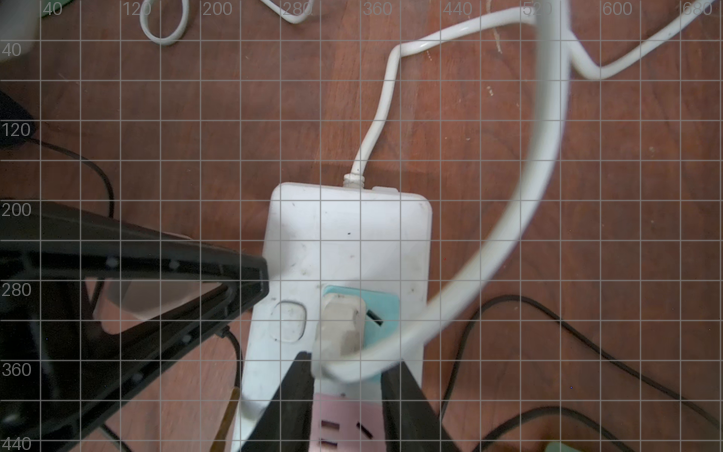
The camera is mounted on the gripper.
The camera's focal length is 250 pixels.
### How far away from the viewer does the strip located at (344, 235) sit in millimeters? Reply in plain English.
Seen from the camera, the strip located at (344, 235) lies at a depth of 114mm.

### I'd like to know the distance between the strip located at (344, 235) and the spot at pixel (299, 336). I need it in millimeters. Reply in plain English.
As the crow flies, the strip located at (344, 235) to the spot at pixel (299, 336) is 45mm.

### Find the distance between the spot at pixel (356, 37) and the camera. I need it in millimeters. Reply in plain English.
The spot at pixel (356, 37) appears at a camera distance of 165mm.

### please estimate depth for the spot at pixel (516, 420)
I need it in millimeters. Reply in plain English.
The spot at pixel (516, 420) has a depth from the camera of 121mm.

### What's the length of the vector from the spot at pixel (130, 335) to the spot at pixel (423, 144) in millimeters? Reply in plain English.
distance from the spot at pixel (130, 335) to the spot at pixel (423, 144) is roughly 154mm

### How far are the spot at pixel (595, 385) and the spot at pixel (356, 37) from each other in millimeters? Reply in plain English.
The distance separating the spot at pixel (595, 385) and the spot at pixel (356, 37) is roughly 221mm.

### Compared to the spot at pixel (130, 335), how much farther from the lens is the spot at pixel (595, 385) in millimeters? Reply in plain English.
With the spot at pixel (130, 335) set to zero depth, the spot at pixel (595, 385) sits at 34mm.

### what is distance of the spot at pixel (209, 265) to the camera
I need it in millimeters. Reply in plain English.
The spot at pixel (209, 265) is at a depth of 90mm.

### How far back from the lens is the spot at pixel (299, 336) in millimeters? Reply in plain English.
From the viewpoint of this photo, the spot at pixel (299, 336) is 109mm away.

